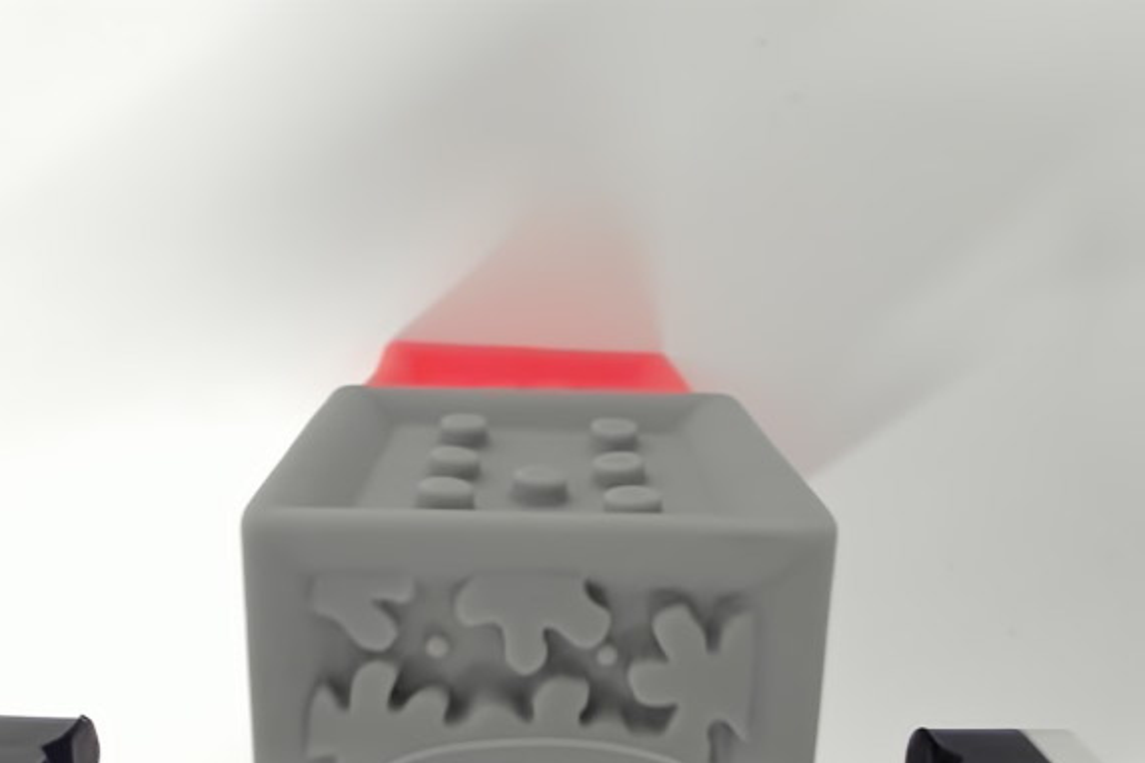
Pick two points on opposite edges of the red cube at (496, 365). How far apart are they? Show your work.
Real span ≈ 5.5 cm
Edge pixels: (379, 363), (674, 369)
Span in the image = √((674 − 379)² + (369 − 363)²) = 295 px
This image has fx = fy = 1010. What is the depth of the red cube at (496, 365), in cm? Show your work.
Depth = focal length × real span ÷ span in the image = 1010 × 5.5 ÷ 295 = 18.8 cm
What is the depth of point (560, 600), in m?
0.098
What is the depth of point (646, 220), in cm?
18.8
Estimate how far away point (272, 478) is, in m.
0.101
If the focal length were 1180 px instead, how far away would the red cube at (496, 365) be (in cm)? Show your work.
Depth = focal length × real span ÷ span in the image = 1180 × 5.5 ÷ 295 = 22.0 cm
